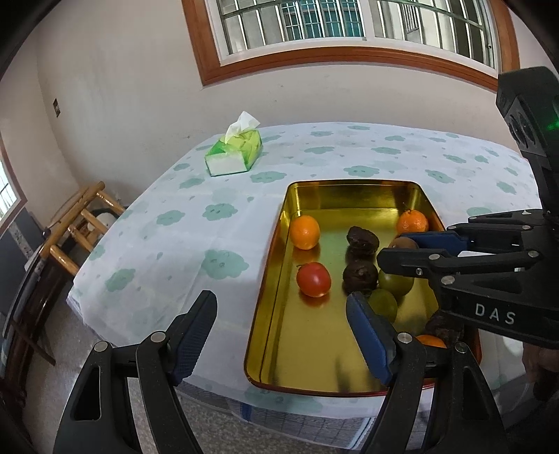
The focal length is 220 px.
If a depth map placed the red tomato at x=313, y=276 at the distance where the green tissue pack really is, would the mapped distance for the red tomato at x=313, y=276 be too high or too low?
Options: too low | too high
too high
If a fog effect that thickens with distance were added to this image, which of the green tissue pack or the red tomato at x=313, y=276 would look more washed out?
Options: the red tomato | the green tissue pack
the green tissue pack
